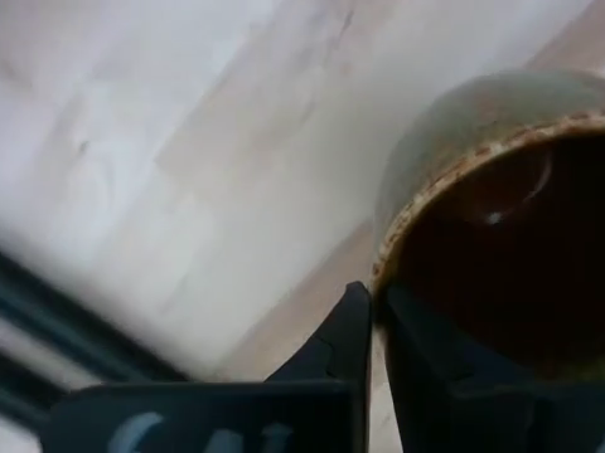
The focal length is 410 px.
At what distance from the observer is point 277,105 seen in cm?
20.1

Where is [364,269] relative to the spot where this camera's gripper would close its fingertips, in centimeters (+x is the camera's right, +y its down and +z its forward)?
(1.5, 0.4, 11.6)

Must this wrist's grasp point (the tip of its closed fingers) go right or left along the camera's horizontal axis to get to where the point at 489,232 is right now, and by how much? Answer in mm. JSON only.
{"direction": "right", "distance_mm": 66}

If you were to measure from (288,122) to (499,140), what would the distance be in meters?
0.141

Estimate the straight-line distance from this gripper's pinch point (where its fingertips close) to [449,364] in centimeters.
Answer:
4.7

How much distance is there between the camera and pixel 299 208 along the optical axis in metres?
0.216

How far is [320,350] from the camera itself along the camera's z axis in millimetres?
68

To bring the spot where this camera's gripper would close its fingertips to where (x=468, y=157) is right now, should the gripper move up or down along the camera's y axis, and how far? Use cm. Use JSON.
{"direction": "up", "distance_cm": 3.3}

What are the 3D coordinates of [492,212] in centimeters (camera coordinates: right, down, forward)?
(8.8, -0.7, 18.2)

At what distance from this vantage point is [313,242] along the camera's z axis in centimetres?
22.2

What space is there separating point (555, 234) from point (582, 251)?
1.5cm

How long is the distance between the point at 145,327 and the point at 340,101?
6.45 inches

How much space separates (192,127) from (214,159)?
0.018 m

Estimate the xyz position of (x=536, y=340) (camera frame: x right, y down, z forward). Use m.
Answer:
(0.080, 0.039, 0.133)

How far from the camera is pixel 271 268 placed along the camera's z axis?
8.94 inches

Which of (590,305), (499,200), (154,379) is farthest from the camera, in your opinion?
(154,379)

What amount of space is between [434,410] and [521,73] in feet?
0.540

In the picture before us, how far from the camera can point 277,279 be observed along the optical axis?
0.751ft

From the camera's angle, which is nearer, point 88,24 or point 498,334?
point 498,334

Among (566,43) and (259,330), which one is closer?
(566,43)

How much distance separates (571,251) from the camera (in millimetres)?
146

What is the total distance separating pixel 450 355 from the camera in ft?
0.208

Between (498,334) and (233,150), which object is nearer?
(498,334)

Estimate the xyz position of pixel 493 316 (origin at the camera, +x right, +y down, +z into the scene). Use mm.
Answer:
(70, 33, 144)

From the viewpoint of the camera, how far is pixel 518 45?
0.598ft

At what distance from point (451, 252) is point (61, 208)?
193mm

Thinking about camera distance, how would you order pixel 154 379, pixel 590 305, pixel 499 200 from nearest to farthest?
pixel 590 305 < pixel 499 200 < pixel 154 379
